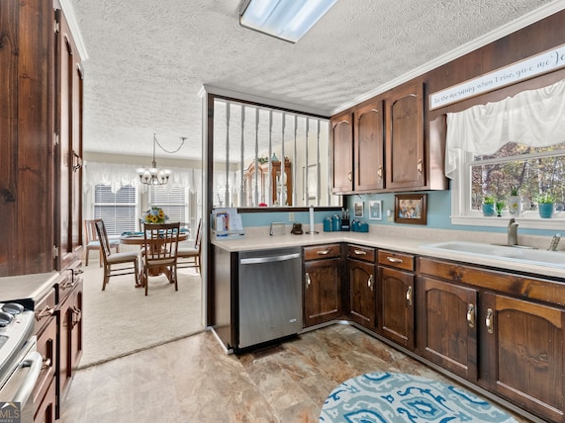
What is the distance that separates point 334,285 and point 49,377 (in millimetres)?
2248

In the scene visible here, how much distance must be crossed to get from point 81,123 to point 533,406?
3446mm

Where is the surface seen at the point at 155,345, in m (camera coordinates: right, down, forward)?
(-1.15, 1.21, 2.46)

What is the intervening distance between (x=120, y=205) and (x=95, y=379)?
5.21 m

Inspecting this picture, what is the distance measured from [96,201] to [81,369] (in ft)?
16.6

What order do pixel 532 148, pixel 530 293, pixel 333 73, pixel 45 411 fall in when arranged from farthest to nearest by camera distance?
pixel 333 73, pixel 532 148, pixel 530 293, pixel 45 411

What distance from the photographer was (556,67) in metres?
1.76

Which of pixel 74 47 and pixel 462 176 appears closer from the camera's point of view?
pixel 74 47

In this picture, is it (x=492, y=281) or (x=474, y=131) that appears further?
(x=474, y=131)

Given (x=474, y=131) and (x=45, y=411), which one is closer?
(x=45, y=411)

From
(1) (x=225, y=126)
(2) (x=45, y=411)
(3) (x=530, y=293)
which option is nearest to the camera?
(2) (x=45, y=411)

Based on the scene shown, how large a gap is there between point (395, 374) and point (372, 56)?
252 cm

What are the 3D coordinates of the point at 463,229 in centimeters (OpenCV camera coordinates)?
(156, 16, 244)

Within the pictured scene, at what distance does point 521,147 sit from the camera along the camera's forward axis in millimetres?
2195

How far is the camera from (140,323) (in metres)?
2.89

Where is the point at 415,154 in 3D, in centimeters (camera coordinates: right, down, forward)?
(120, -52, 254)

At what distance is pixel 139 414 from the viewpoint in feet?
5.42

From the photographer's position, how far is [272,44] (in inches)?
84.4

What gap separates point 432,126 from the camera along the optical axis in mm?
2427

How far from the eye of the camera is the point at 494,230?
88.7 inches

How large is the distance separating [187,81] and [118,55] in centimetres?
63

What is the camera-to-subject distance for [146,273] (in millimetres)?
3730

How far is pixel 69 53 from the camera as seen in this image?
1.69 meters
